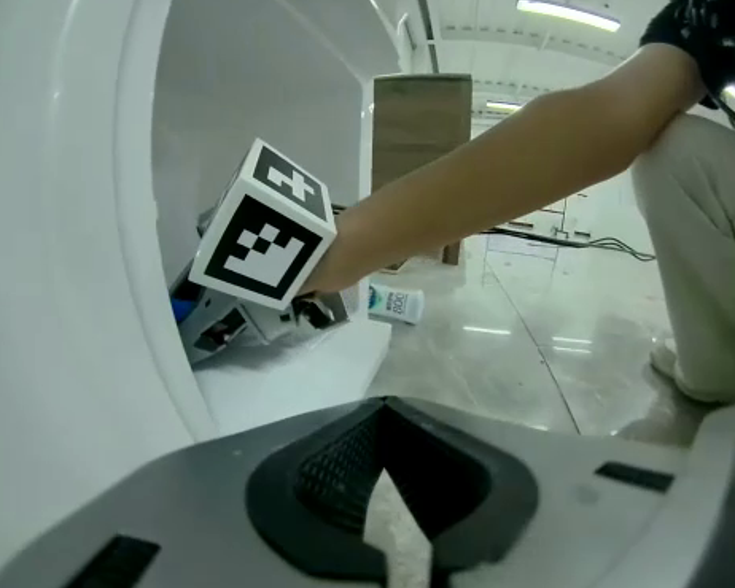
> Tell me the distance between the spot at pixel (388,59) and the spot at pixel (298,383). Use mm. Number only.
359
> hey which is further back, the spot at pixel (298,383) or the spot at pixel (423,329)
spot at pixel (423,329)
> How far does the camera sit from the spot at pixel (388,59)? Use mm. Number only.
199
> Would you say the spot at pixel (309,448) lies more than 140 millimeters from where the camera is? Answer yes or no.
No
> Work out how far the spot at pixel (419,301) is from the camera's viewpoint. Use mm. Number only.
432
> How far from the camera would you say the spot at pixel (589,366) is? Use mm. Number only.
299
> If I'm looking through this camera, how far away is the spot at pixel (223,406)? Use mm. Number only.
174
